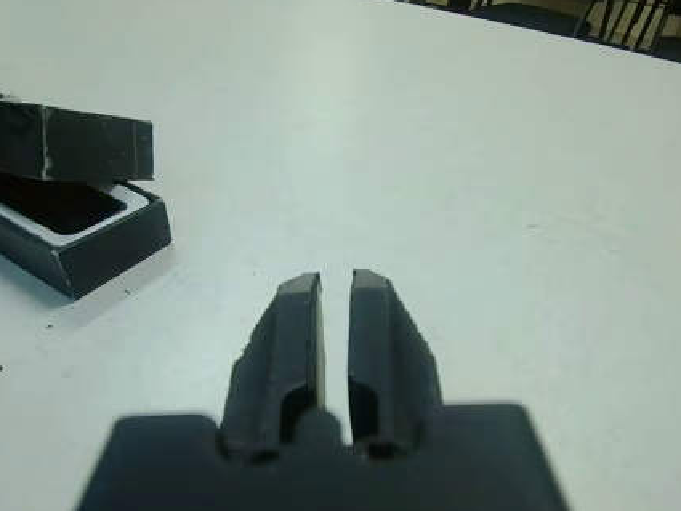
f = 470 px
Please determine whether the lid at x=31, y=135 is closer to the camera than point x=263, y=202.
Yep.
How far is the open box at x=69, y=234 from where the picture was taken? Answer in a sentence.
That's 17.2 centimetres.
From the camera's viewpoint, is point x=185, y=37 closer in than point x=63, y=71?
Nope.
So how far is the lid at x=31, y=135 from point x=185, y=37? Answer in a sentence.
They're about 32.4 centimetres apart.
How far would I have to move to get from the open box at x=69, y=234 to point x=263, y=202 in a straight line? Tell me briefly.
Roughly 9.3 centimetres in a straight line.
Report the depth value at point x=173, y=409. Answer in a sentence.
It's roughly 14.2 centimetres from the lens.
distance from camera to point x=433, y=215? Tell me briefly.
Somewhere near 24.4 centimetres.
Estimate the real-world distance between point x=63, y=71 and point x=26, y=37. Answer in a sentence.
I'd say 10.2 centimetres.
